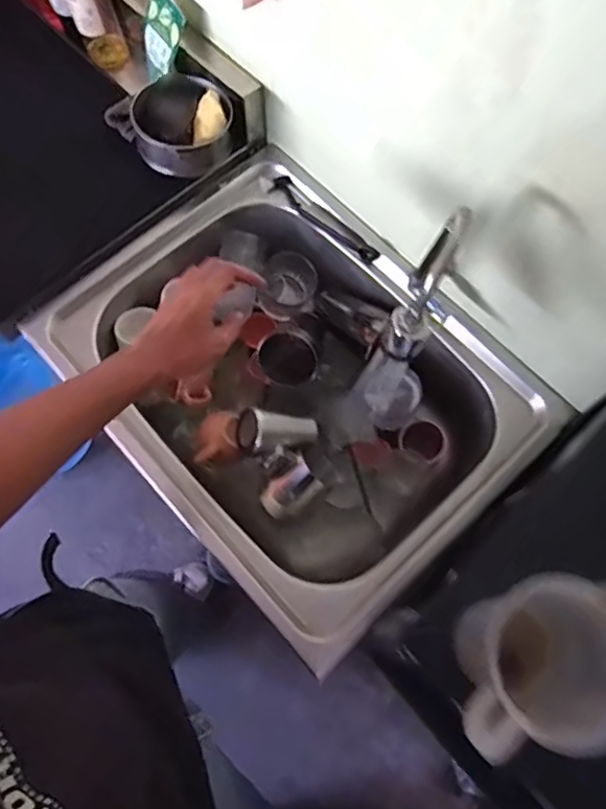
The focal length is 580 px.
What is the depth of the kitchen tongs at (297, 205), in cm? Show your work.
Endpoints: (273, 179), (374, 261)
Real span ≈ 20.0 cm
Apparent span = √((374 − 273)² + (261 − 179)²) = 130 px
Distance from the camera = focal length × real span ÷ apparent span = 580 × 20.0 ÷ 130 = 89.2 cm
